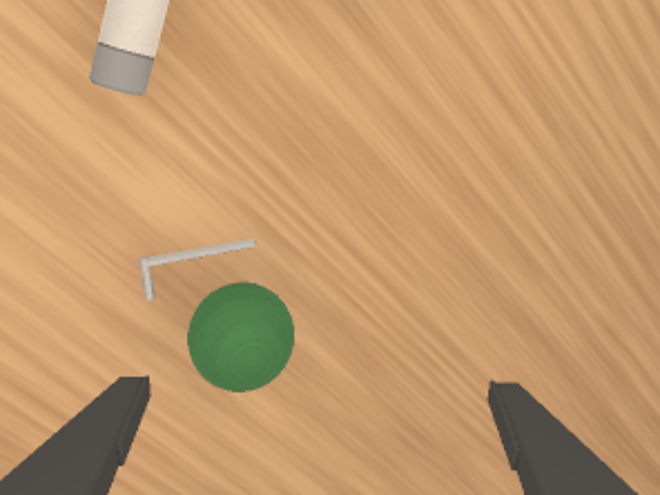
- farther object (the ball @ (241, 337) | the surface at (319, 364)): The surface at (319, 364)
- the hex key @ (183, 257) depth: 238 mm
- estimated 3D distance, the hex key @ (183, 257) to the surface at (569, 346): 202 mm
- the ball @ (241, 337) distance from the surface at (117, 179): 73 mm
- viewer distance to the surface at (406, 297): 282 mm
